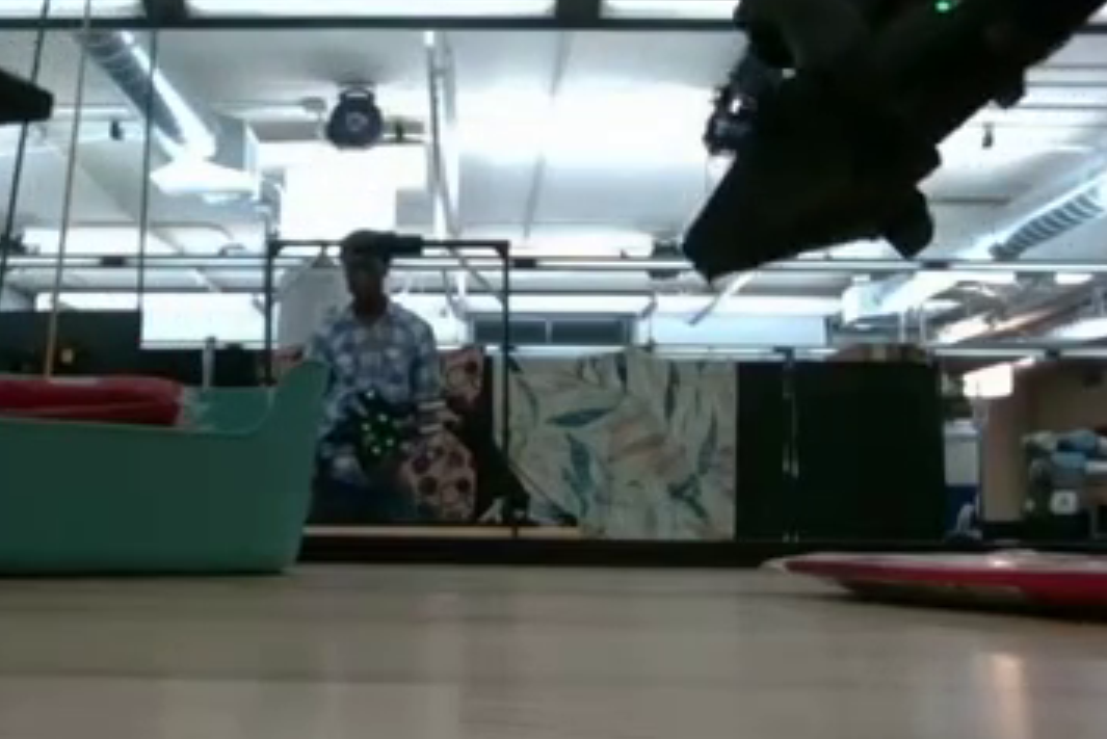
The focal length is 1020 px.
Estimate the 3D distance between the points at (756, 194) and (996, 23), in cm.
10.6
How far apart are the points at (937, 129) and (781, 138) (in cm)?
6.0
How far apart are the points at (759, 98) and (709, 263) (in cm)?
7.9
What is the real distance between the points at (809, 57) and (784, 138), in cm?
7.4
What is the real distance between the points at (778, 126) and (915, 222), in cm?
9.4
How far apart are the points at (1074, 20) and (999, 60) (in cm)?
3.6
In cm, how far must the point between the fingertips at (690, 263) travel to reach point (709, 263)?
1.2
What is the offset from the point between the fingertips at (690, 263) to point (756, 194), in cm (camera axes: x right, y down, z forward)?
2.0, -2.4, -3.3
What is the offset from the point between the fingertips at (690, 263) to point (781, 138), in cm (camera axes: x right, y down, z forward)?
3.0, -4.7, -3.4
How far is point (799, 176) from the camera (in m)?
0.407
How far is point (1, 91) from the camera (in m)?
0.384
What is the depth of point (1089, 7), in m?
0.393
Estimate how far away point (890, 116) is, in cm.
40.0
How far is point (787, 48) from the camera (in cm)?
35.4
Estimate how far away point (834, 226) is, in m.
0.442
